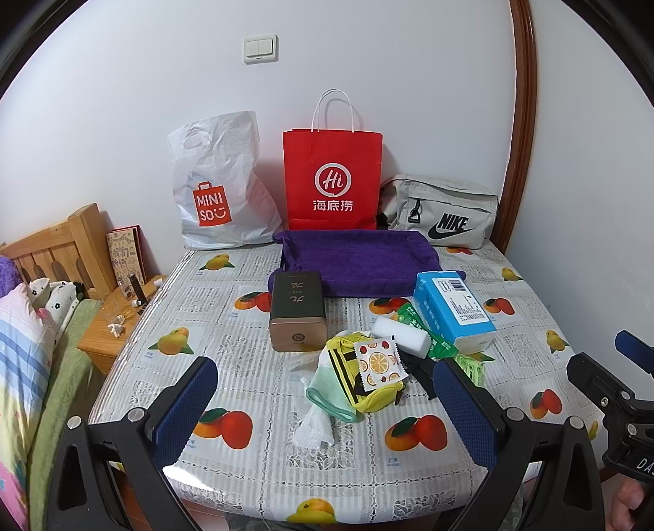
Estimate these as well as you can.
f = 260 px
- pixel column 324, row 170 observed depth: 57.3 cm
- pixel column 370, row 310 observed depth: 44.8 cm
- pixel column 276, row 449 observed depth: 23.9 cm
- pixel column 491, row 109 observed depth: 57.7 cm
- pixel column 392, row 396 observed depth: 28.0 cm
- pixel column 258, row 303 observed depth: 45.2 cm
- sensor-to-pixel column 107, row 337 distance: 53.4 cm
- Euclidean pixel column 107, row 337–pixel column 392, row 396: 77.9 cm
